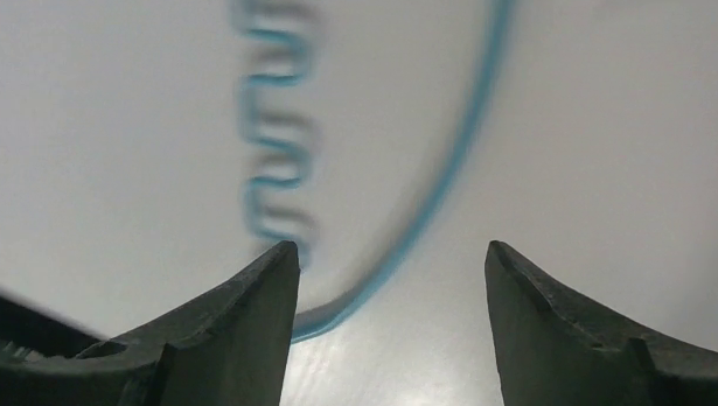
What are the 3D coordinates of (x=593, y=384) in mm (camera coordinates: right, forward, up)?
(33, 68, -25)

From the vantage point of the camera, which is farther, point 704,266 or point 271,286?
point 704,266

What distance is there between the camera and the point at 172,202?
0.267 metres

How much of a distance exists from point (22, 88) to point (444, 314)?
240 millimetres

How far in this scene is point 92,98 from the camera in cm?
25.4

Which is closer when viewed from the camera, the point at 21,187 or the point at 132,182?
the point at 132,182

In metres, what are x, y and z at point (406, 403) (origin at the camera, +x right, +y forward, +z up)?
(0.027, 0.282, -0.112)

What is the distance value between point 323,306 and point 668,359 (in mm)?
216

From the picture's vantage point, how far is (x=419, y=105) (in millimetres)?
212

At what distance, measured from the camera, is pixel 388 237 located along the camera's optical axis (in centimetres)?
24.2

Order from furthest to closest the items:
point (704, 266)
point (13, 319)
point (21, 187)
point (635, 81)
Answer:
point (13, 319) → point (21, 187) → point (704, 266) → point (635, 81)

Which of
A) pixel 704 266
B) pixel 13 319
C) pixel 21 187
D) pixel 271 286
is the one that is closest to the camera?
pixel 271 286

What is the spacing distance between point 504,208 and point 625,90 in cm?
6.9

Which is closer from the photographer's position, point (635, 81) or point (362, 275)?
point (635, 81)

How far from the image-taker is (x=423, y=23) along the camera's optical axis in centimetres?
19.8

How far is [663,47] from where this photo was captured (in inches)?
7.01

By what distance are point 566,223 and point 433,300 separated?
0.075m

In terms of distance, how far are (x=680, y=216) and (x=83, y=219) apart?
29.9cm

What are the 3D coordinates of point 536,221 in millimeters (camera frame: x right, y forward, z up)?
(79, 219, -8)

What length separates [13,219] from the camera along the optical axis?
0.301m

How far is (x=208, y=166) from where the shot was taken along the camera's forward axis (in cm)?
25.2

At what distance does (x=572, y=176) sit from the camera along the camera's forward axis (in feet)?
0.679

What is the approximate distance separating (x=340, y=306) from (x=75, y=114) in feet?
0.539
